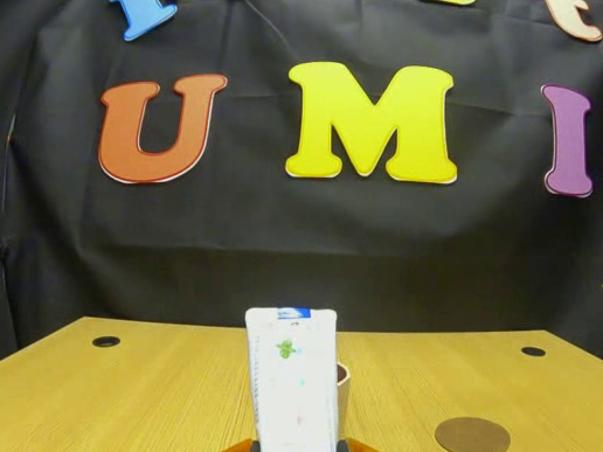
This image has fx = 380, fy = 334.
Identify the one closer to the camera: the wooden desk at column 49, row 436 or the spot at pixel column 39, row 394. the wooden desk at column 49, row 436
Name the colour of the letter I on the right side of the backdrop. Purple.
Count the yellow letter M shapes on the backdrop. Just one.
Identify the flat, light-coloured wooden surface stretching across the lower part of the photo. It is a wooden table or desk top.
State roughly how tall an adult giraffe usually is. About 4.5 to 5.5 metres.
